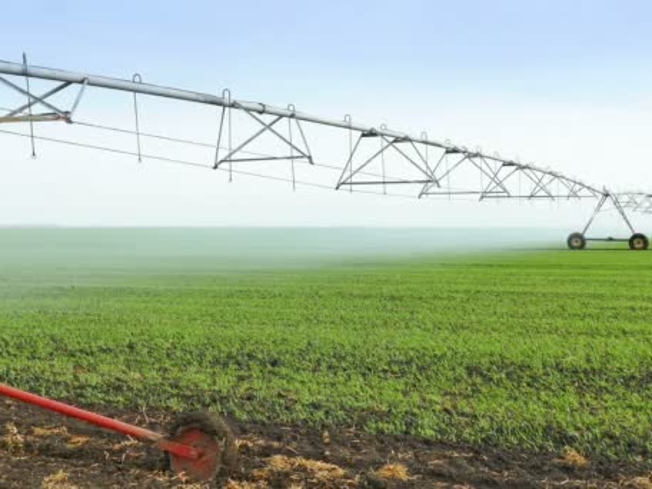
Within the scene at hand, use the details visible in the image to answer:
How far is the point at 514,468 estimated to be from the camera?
17.1 ft

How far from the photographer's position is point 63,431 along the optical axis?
20.5 feet

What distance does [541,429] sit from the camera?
234 inches

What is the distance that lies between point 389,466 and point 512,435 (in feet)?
3.99

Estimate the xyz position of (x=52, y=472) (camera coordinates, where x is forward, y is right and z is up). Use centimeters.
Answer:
(532, -190, -158)

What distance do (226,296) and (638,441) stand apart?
34.5ft

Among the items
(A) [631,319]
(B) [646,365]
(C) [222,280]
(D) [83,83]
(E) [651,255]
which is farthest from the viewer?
(E) [651,255]

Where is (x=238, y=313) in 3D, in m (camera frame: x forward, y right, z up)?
(12.57, -1.46, -1.15)

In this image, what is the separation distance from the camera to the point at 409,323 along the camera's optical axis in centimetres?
1119

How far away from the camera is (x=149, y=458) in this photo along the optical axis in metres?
5.53

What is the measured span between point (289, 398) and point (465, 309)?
20.6ft

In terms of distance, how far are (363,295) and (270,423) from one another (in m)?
8.83

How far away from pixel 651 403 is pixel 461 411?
177 cm

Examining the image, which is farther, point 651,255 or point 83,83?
point 651,255

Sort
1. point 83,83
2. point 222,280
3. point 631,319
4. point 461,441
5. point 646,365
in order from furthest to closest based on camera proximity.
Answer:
point 222,280 > point 631,319 > point 83,83 > point 646,365 > point 461,441

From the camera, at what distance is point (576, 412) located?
20.9 ft

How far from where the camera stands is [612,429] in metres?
5.90

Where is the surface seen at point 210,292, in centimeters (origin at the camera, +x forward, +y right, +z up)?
(1612, -244, -102)

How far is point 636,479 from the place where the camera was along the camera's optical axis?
16.2 feet

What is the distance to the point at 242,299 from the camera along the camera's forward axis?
47.9ft

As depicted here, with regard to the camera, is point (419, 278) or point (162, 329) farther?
point (419, 278)

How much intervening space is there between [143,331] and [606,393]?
6623 millimetres

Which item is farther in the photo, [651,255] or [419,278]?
[651,255]
